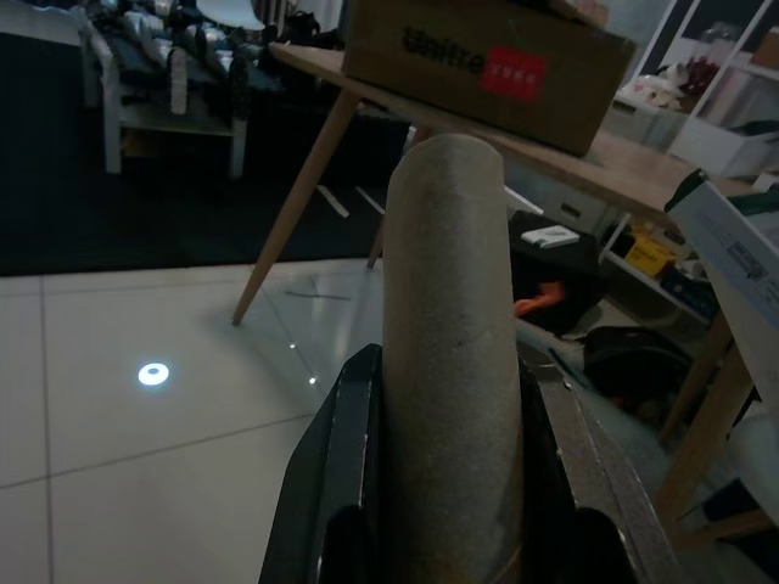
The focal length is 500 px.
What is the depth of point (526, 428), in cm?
7.7
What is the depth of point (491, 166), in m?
0.091
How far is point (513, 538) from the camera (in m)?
0.069
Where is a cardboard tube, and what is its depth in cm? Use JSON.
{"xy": [453, 479], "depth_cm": 7.1}
